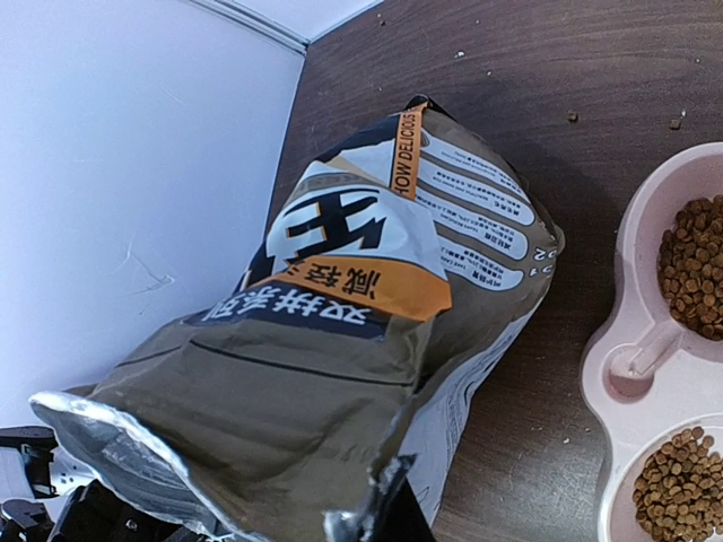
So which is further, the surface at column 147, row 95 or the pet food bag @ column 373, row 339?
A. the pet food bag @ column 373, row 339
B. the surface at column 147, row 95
B
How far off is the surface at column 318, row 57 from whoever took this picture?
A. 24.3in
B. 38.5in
A
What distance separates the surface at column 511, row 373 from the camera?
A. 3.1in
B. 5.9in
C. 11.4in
C
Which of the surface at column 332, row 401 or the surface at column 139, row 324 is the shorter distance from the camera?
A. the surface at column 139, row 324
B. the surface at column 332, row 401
B
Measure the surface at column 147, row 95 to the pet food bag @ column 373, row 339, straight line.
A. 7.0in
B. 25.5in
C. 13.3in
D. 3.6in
B
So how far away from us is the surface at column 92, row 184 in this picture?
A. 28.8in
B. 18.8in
B
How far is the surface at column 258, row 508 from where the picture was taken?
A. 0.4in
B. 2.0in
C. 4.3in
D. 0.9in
B
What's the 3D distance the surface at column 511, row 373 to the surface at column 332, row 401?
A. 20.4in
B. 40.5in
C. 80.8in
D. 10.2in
D
